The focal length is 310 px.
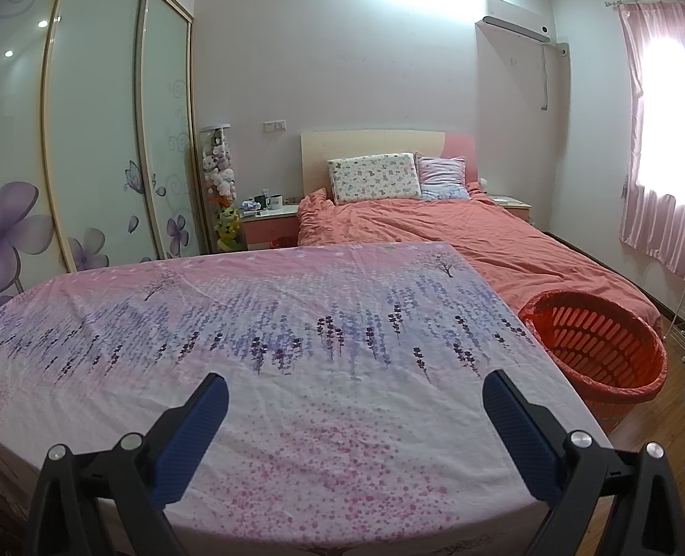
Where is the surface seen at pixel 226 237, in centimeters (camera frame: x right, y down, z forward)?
(-92.7, -32.9, 235.2)

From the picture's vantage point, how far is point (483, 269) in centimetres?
114.0

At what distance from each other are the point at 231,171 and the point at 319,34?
4.409 feet

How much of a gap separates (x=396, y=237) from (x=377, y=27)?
1927 mm

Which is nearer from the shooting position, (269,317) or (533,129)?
(269,317)

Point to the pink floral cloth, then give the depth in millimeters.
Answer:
(258,346), 375 millimeters

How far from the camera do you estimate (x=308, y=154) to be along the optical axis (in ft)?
7.47

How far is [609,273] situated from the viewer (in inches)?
40.96

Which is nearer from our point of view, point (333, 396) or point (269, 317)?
point (333, 396)

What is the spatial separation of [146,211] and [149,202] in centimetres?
5.3

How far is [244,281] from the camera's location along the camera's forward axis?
546mm

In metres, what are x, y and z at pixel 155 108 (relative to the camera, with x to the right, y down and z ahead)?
(-1.177, -1.073, 1.467)

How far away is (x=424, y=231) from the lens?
1.61 m

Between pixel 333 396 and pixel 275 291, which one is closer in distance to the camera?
pixel 333 396

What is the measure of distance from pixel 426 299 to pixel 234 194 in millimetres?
2205

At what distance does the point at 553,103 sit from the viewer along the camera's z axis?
88.87 inches

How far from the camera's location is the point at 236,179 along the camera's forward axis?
235.9cm

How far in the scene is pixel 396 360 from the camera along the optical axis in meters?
0.34
